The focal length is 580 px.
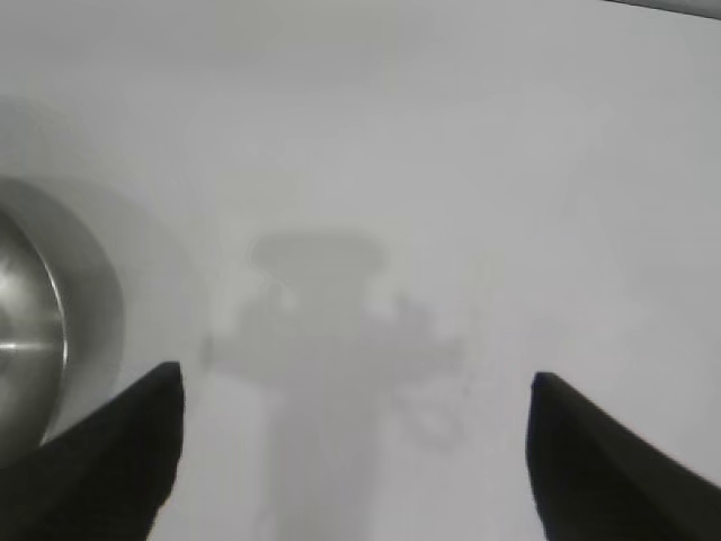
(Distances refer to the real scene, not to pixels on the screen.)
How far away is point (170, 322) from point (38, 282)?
89mm

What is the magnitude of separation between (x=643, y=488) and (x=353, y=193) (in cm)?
35.8

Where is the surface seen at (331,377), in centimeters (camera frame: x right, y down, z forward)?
(-2.3, 8.5, 41.1)

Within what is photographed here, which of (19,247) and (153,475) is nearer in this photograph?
(153,475)

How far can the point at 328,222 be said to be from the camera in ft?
1.389

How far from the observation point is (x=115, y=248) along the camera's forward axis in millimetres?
410

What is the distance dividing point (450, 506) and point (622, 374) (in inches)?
6.22

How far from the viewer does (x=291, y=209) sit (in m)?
0.423

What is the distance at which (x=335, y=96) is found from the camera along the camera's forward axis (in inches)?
17.13

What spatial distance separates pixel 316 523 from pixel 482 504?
11.7 cm

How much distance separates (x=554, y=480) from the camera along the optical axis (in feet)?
0.358

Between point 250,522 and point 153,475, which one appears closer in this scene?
point 153,475

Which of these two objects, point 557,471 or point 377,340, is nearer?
point 557,471

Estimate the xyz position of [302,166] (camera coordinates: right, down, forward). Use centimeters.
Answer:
(-4.6, -6.8, 42.7)

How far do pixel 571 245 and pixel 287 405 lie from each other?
239 millimetres

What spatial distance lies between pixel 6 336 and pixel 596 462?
0.407m

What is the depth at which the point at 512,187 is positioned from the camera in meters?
0.436

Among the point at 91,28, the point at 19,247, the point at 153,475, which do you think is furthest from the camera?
the point at 91,28

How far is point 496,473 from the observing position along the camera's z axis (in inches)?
16.24

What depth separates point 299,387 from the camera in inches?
16.08

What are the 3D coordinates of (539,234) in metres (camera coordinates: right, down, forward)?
(0.131, -0.017, 0.434)

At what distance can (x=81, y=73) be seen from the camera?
423 mm

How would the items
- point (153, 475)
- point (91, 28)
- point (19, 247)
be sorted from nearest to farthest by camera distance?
point (153, 475)
point (19, 247)
point (91, 28)
